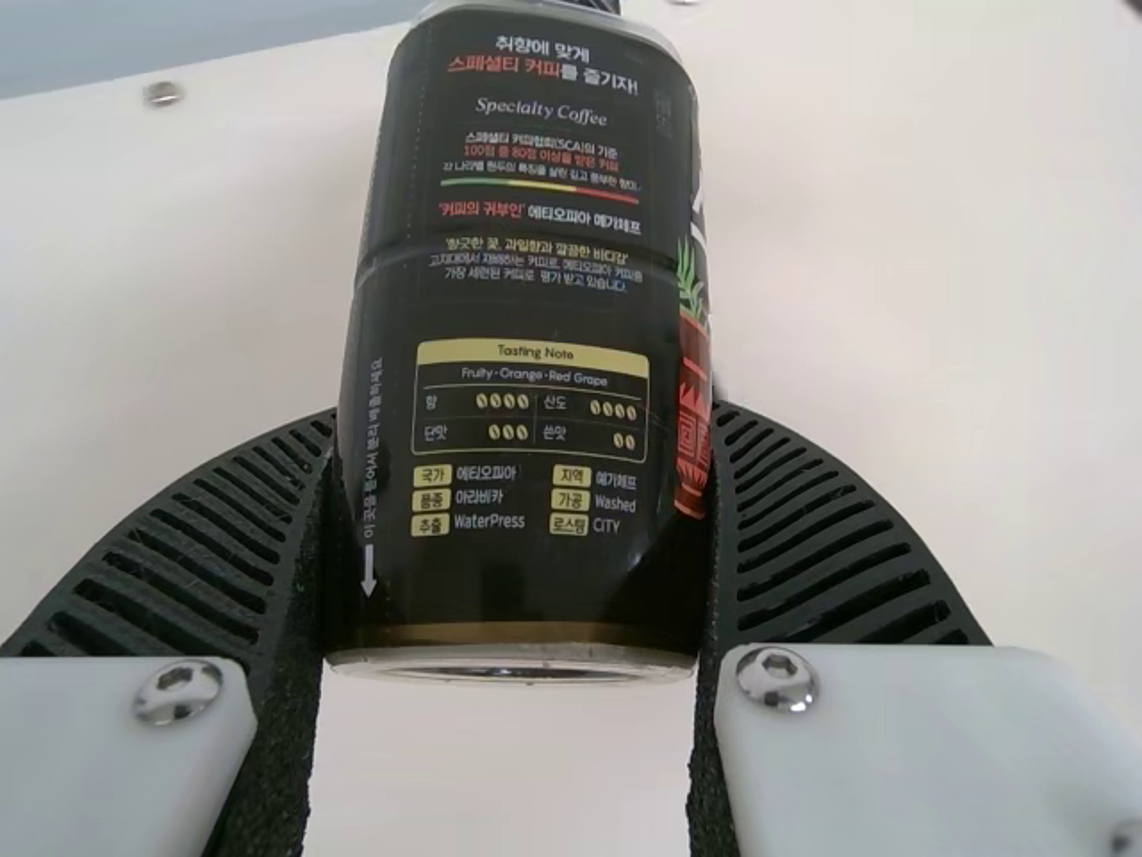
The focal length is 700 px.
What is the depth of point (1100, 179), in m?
0.331
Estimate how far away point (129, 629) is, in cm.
7.4
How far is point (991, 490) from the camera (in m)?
0.257
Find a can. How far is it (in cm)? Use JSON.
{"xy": [518, 536], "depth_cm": 8.7}
